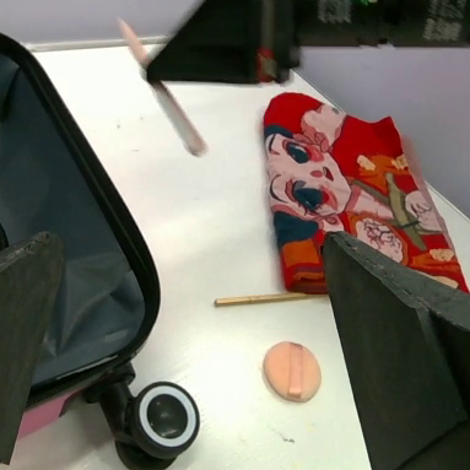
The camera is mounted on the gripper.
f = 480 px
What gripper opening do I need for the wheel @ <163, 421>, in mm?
53 mm or so.

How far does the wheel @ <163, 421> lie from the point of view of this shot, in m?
0.36 m.

